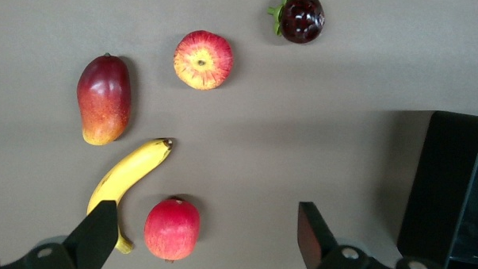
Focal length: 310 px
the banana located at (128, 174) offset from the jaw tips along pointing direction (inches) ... 9.8
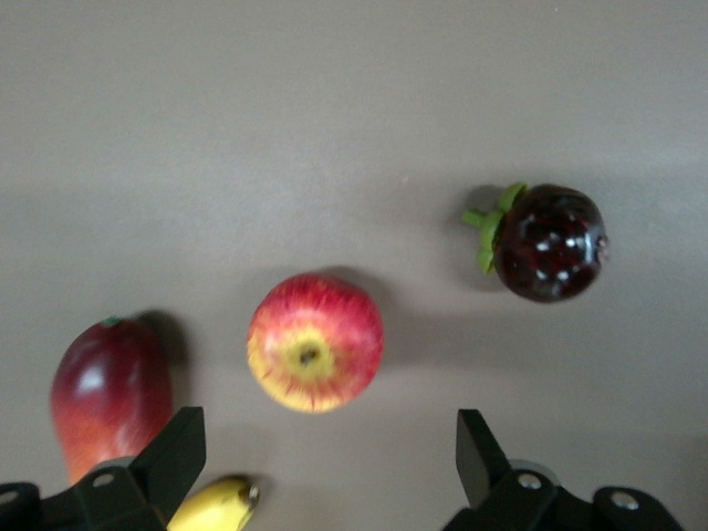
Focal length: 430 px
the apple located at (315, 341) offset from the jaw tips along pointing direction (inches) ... 2.1
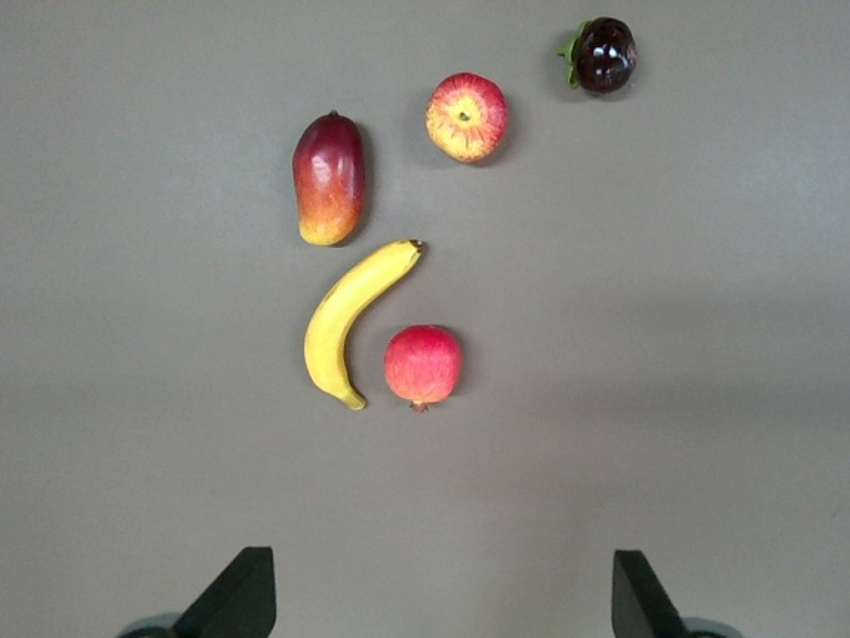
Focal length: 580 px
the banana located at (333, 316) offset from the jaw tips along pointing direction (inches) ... 16.4
